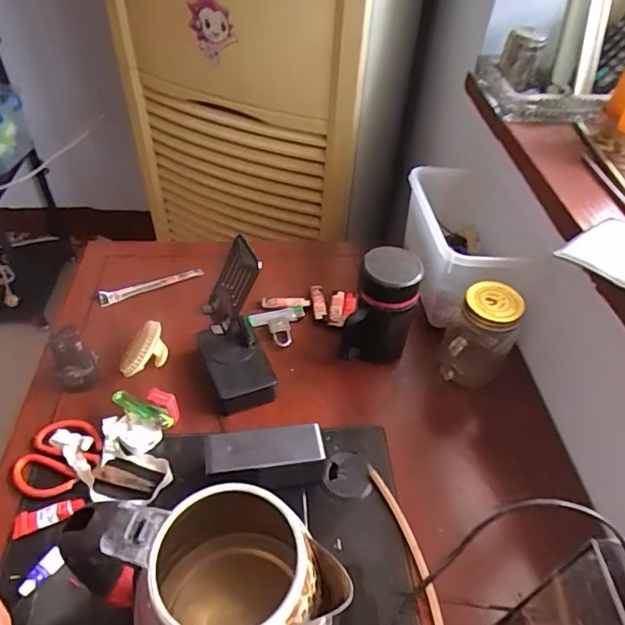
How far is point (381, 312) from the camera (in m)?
0.633
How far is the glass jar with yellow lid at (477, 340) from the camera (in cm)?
64.7
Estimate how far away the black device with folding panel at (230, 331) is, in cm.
61.1
